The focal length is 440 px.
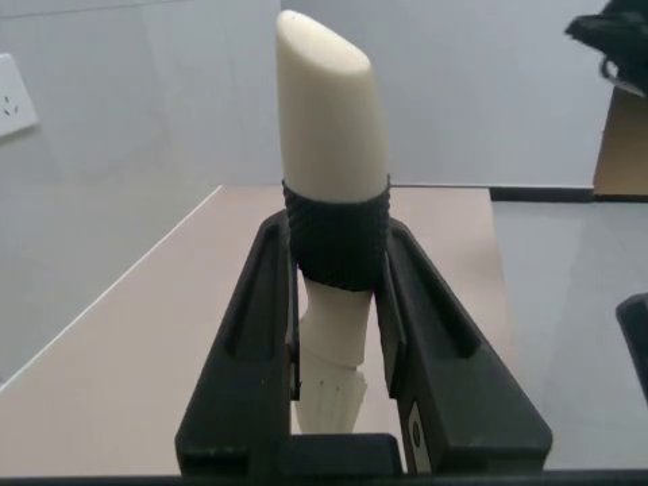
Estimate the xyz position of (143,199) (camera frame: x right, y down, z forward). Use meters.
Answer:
(-0.320, -0.078, 0.758)

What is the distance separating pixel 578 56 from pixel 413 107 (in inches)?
23.95

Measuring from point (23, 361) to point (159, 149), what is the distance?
0.42 meters

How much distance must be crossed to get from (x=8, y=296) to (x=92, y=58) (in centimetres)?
35.7

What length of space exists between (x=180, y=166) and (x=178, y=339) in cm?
43.1

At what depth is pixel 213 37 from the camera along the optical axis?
3.066 ft

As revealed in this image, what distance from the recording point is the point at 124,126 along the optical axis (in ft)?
2.29

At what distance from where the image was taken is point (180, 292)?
2.122 ft

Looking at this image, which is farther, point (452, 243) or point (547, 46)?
point (547, 46)

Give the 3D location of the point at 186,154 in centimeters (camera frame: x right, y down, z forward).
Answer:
(-28.1, -18.1, 88.1)

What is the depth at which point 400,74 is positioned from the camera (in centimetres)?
168.4

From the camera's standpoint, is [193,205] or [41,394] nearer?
[41,394]

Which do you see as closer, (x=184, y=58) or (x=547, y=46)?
(x=184, y=58)

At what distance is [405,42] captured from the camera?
5.303 ft

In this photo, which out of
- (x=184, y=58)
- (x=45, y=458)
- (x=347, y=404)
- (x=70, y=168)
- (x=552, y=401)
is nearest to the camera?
(x=347, y=404)

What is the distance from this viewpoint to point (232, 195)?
3.242 ft

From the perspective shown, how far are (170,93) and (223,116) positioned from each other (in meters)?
0.21

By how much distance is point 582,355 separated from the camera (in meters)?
1.51

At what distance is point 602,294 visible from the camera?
174.0 centimetres

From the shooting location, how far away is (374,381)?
1.533 ft

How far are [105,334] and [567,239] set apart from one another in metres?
2.00

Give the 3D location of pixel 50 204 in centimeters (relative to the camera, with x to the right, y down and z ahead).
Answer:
(-36.8, -5.2, 56.5)

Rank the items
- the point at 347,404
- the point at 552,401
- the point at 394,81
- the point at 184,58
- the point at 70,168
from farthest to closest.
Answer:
the point at 394,81, the point at 552,401, the point at 184,58, the point at 70,168, the point at 347,404
